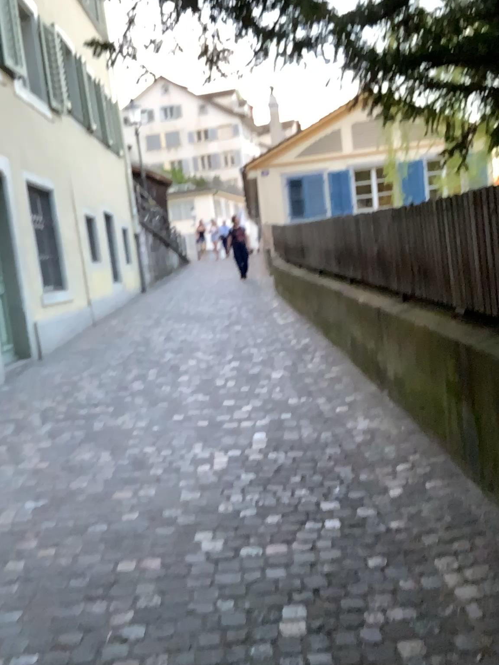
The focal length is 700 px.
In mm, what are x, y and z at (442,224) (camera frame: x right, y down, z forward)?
(1029, -574, 3712)

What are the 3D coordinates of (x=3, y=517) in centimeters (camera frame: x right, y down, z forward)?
(-129, 97, 365)

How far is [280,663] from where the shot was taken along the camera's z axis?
7.38 feet

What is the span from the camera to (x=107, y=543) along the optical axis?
324cm

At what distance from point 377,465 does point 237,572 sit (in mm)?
1348

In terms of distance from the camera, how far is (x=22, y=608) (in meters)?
2.72

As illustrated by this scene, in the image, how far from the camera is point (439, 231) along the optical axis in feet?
12.4

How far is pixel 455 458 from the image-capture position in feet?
12.0

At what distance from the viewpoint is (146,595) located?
2.75 metres

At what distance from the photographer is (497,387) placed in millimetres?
2928

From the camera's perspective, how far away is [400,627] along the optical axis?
2.40 meters

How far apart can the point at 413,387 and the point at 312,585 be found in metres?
1.94

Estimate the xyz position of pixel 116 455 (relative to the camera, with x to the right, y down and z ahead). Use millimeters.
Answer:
(-853, 796, 4495)

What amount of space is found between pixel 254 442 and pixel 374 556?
1.70 m

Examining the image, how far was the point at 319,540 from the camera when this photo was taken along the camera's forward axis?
3.12m
